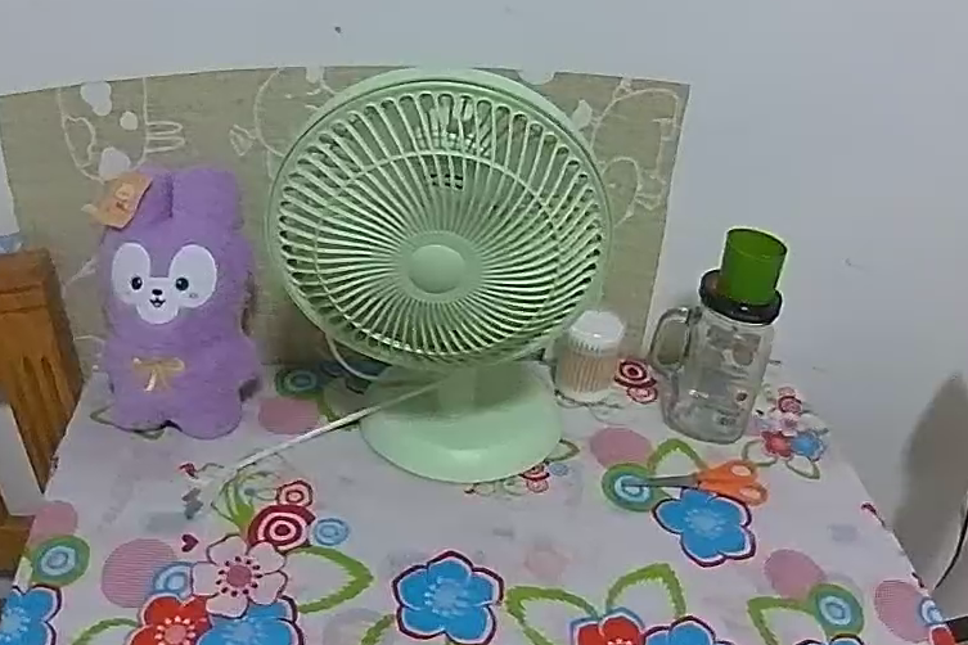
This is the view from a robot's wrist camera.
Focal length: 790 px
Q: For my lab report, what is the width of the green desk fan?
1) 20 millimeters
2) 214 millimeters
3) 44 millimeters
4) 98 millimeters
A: 2
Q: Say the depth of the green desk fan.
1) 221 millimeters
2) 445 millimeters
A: 2
